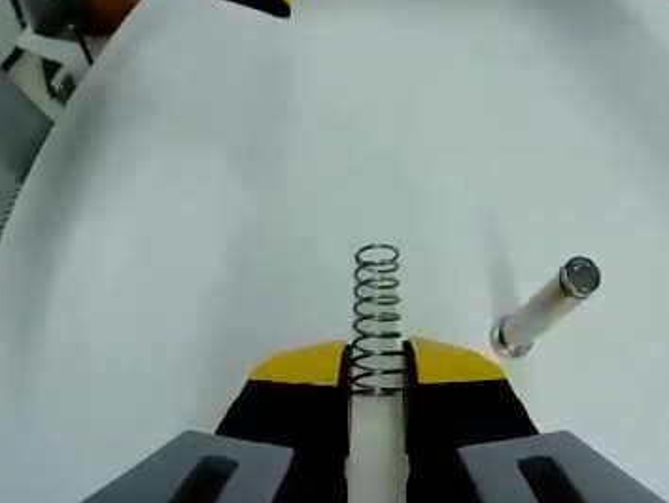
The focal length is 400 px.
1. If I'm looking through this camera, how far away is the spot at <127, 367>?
about 138 mm
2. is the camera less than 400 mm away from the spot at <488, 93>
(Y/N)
Y
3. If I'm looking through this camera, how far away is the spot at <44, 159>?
about 190 mm
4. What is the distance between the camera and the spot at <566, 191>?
about 172 mm
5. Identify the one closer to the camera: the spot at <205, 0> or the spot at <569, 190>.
the spot at <569, 190>
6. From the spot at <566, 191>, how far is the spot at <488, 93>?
about 77 mm
